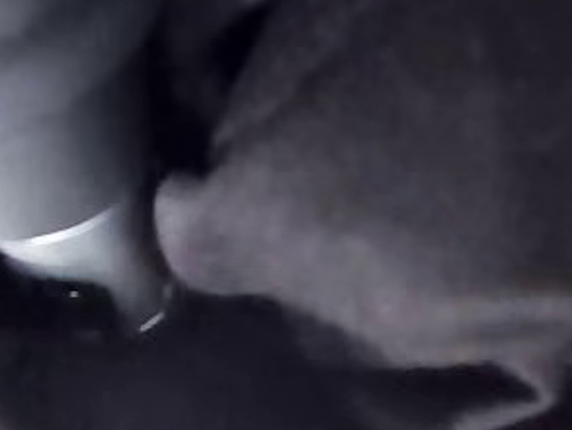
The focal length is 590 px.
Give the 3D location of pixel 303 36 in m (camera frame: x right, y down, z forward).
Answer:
(0.002, -0.019, 0.064)

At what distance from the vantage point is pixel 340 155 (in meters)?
0.064

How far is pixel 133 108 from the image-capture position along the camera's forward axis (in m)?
0.062

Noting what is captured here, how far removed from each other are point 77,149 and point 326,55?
0.029m

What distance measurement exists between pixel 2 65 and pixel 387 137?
0.127ft

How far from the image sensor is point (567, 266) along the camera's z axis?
0.208 feet

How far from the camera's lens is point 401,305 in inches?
2.68

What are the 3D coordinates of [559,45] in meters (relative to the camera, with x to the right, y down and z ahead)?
(0.026, -0.017, 0.064)

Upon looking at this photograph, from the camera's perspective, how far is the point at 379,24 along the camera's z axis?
6.4 centimetres

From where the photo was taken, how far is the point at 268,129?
2.58 inches

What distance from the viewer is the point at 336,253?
0.222ft

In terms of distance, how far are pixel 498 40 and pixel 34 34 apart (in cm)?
4.5

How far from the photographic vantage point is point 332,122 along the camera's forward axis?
0.065m

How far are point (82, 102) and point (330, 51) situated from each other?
1.06 inches

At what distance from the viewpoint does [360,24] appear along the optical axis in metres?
0.064

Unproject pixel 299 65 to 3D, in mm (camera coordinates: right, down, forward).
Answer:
(1, -16, 65)
